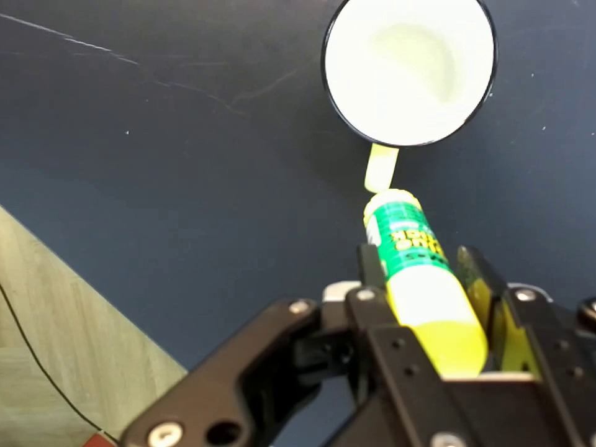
What is the Euclidean distance between the glue stick @ (408,248) and pixel (347,157)?
Answer:
Approximately 0.199 m.
From this vantage point, how far off is the glue stick @ (408,248)?
Answer:
Approximately 0.158 m.
If you measured from the camera, would pixel (93,361) or pixel (226,232) be closer?
Answer:
Pixel (226,232).
Which of pixel (183,151) and pixel (559,20) is at the front, depth-wise?
Answer:
Pixel (559,20).
Estimate how far from the lens pixel (347,157) is.
Answer:
Approximately 0.348 m.
Range to pixel (478,144)?
Answer:
Approximately 0.327 m.
